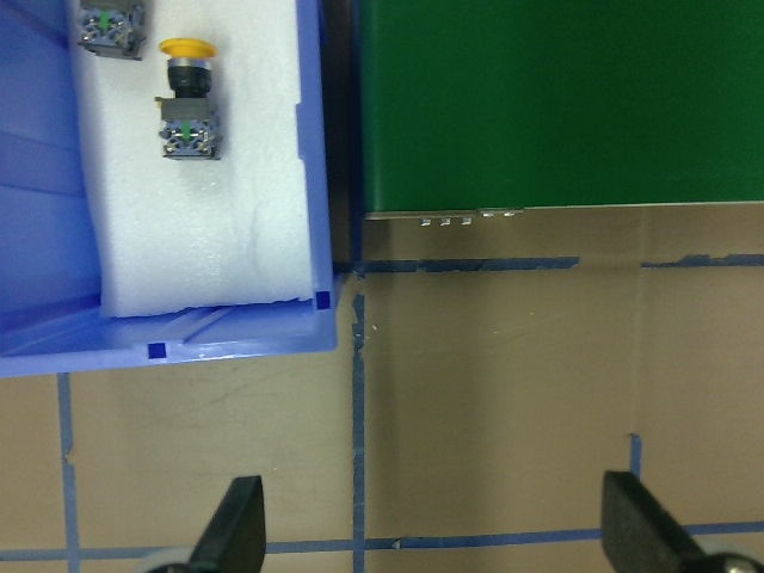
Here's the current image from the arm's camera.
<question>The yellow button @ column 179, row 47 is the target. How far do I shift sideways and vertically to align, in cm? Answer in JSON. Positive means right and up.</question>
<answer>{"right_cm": -15.7, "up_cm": 19.8}</answer>
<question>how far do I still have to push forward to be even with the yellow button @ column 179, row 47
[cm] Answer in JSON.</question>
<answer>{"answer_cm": 24.6}</answer>
